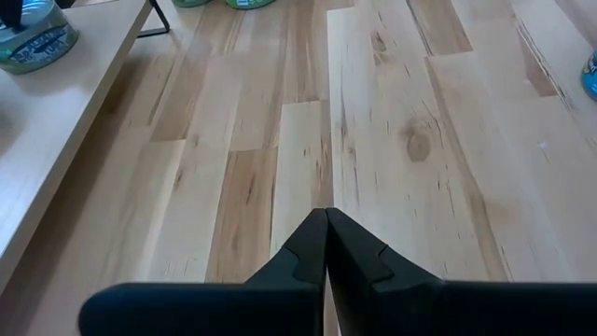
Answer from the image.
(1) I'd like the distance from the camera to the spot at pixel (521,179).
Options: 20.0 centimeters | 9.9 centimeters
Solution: 20.0 centimeters
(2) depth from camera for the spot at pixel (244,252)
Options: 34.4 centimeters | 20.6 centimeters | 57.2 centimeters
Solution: 20.6 centimeters
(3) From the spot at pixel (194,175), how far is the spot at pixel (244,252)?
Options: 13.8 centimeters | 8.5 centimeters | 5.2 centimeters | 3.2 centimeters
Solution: 8.5 centimeters
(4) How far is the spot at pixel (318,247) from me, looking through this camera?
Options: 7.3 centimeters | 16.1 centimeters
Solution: 7.3 centimeters
